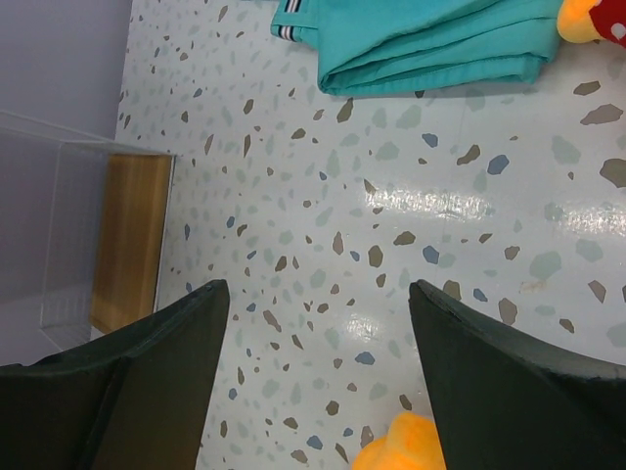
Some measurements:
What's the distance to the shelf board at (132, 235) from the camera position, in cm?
57 cm
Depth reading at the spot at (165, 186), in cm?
53 cm
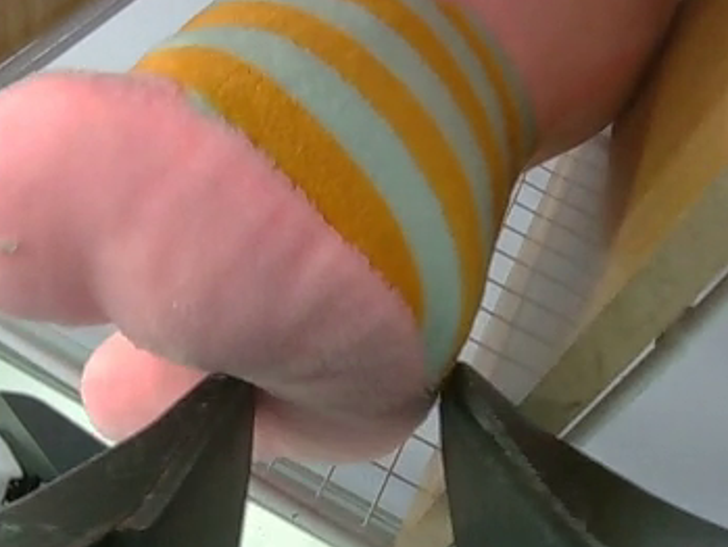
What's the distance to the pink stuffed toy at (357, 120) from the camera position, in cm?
12 cm
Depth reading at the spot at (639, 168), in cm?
14 cm
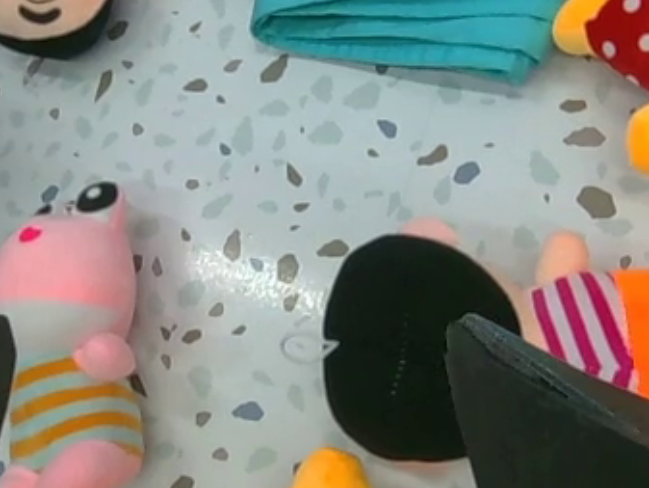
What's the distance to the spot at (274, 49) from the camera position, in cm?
51 cm
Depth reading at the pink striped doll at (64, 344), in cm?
42 cm
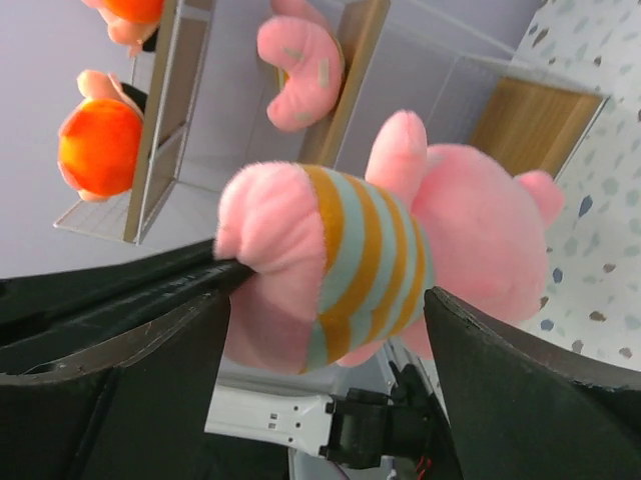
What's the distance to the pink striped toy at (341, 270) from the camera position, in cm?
15 cm
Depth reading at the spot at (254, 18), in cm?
52 cm
